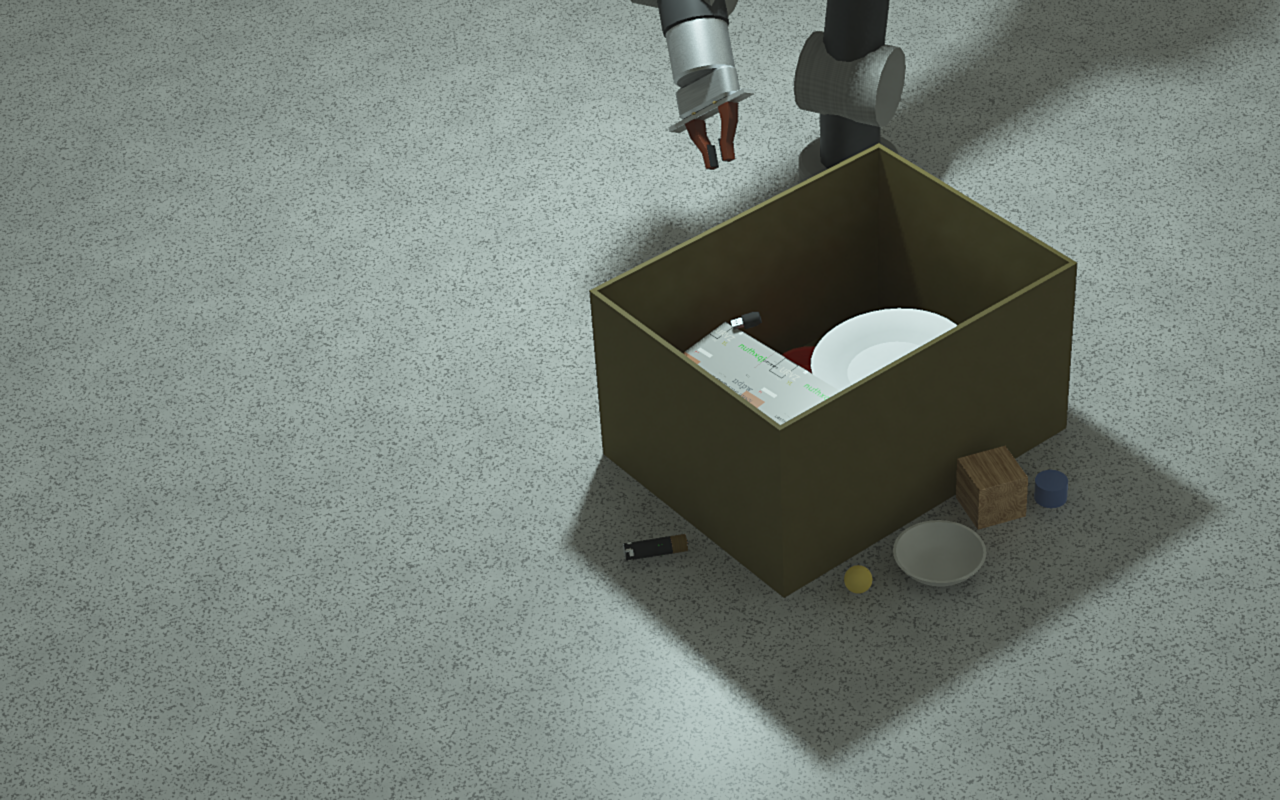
> does the cube at pixel (991, 487) sit further than 100 cm away from the lens
(A) Yes
(B) No
A
> What's the distance from my viewpoint to the cylinder at pixel (1051, 488)?
(A) 537 cm
(B) 262 cm
B
> depth of the battery at pixel (655, 547)
(A) 260 cm
(B) 185 cm
A
> Which is closer: pixel (677, 414), pixel (229, 124)?
(A) pixel (677, 414)
(B) pixel (229, 124)
A
> So which is further, pixel (612, 232) or the ball at pixel (858, 579)?
(A) pixel (612, 232)
(B) the ball at pixel (858, 579)
A
